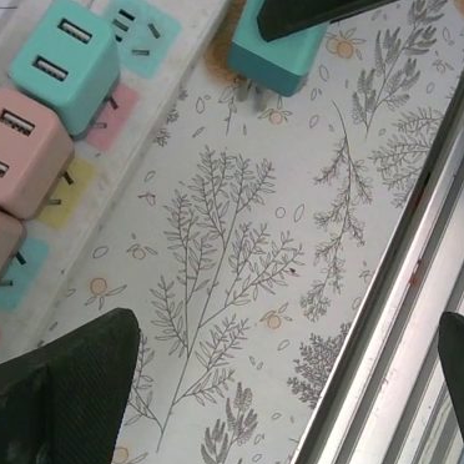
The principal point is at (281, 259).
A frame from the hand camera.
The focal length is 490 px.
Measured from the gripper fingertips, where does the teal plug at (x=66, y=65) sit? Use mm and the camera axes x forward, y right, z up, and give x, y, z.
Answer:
34, -83, 92
